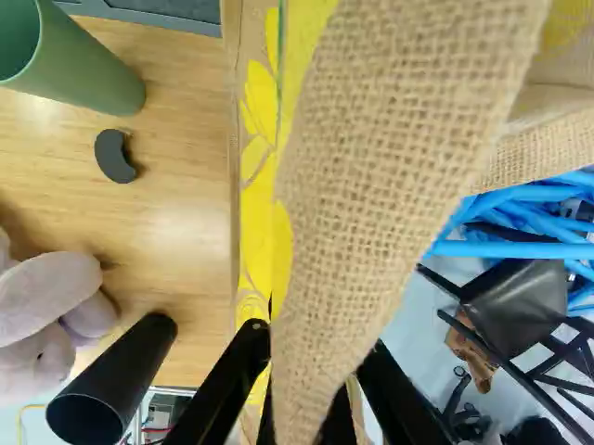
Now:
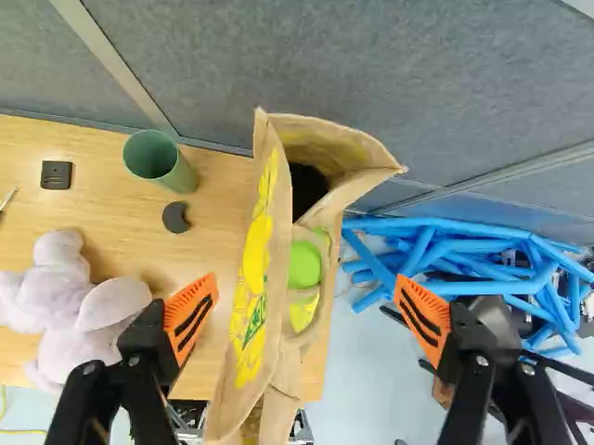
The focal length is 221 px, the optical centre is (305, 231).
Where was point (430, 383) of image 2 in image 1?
[445, 329]
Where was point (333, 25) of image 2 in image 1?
out of view
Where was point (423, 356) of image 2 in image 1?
[444, 309]
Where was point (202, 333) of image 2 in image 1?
[186, 318]
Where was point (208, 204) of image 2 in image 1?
[164, 133]
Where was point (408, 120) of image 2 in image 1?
out of view
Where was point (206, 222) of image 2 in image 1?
[167, 166]
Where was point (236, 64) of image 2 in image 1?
out of view
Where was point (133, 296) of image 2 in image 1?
[62, 286]
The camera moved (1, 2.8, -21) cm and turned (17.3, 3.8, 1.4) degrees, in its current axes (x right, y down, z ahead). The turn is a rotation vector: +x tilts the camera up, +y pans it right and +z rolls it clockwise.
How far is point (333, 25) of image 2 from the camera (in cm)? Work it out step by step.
Match in image 1: out of view, so can't triangulate
Estimated depth: about 25.1 cm
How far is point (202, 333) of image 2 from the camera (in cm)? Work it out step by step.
Match in image 1: (186, 318)
Lens distortion: small
Corrected for the turn = (186, 318) rotated by (-17.3, -3.8, -1.4) degrees = (143, 419)
Disparity in y = 419 - 333 = 86 px
Pixels from centre = 419 - 231 = 188 px
Depth = (focal length * move down - pixels from centre * move ahead) / disparity = (221 * 2.8 - 188 * (-21)) / 86 = (618.8 - (-3948)) / 86 = 4566.8 / 86 = 53.1 cm
